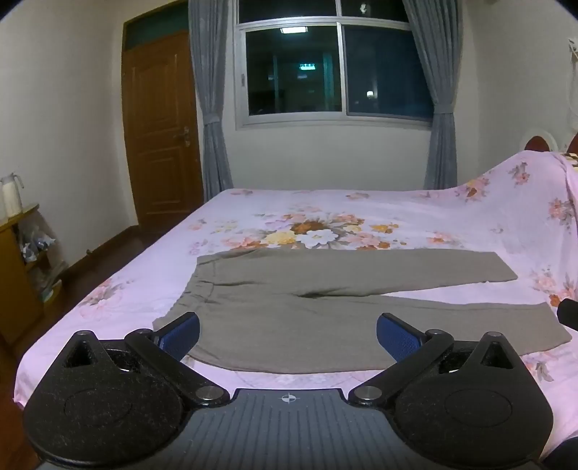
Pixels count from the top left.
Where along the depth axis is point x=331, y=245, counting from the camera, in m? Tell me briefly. I'd estimate 0.81 metres.
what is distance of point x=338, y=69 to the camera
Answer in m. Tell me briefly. Roughly 1.82 metres.
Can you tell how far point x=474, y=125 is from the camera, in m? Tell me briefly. Roughly 1.71 metres.
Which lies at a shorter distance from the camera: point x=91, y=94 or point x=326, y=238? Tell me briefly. Point x=326, y=238 sits closer.
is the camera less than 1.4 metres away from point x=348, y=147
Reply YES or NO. NO
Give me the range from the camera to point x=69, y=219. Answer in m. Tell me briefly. The depth is 1.65 metres.
